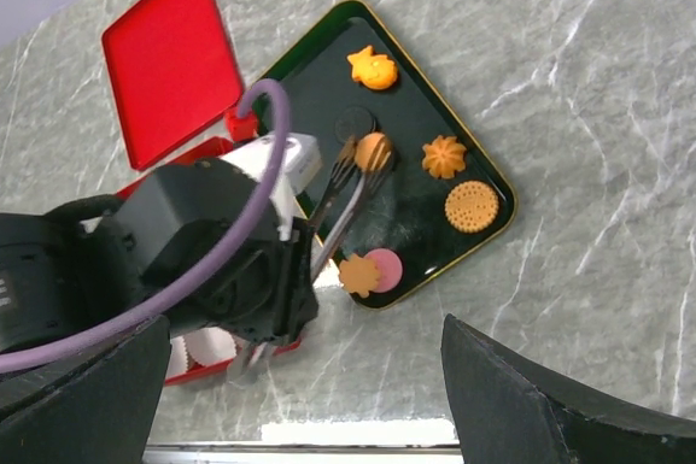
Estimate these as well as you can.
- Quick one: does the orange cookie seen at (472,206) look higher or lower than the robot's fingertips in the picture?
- higher
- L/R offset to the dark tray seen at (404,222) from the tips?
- 9.0 centimeters to the right
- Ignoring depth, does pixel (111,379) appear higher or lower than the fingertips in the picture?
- lower
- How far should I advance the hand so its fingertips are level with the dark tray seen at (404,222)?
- 26.4 centimeters
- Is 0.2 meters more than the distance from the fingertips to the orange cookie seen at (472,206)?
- nope
